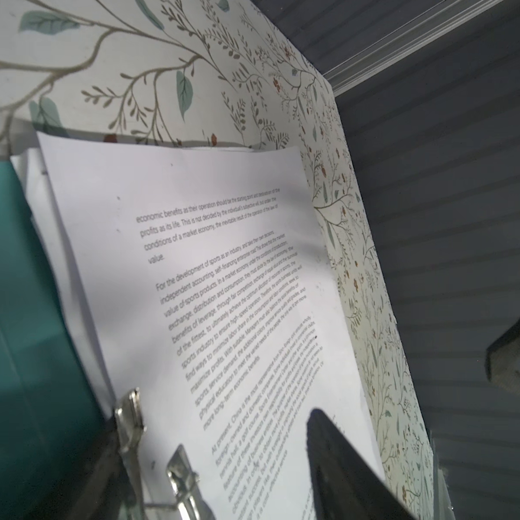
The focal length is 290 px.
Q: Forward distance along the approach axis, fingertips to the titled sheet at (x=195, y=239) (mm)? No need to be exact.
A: About 79 millimeters along the axis.
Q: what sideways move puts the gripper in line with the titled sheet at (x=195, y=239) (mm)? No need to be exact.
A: It's 10 millimeters left.
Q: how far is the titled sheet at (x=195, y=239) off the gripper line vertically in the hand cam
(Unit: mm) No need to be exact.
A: The titled sheet at (x=195, y=239) is 29 millimeters up.
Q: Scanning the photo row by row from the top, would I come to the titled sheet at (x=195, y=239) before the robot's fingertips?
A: Yes.
